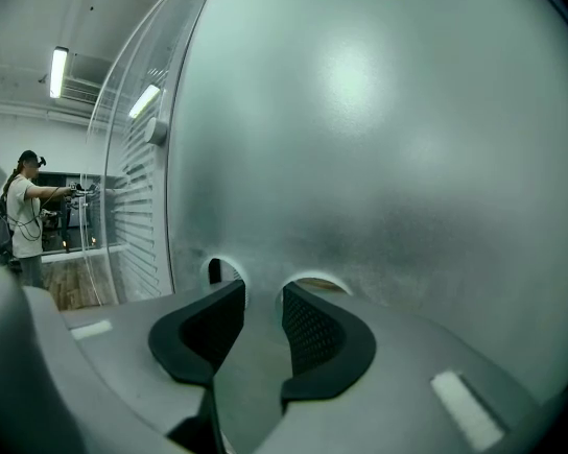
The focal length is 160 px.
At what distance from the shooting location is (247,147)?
0.358ft

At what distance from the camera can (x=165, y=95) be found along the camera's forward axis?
0.444 ft

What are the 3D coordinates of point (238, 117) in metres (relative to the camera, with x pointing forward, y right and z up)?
(0.109, -0.037, 0.091)

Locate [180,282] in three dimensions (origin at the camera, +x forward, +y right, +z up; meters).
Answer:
(0.162, -0.121, -0.069)

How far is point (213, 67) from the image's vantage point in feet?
0.369

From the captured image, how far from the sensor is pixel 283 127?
3.81 inches

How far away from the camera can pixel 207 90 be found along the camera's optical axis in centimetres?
11.8

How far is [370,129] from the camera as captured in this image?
0.252 ft

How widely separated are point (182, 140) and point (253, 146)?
0.328 ft

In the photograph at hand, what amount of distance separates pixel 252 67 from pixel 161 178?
0.157 metres

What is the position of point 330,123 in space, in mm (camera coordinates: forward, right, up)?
(85, 30, 64)

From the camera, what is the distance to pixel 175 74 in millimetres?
123

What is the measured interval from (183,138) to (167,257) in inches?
5.53

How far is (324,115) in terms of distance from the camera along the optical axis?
86 mm

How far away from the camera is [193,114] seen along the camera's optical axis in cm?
12.8
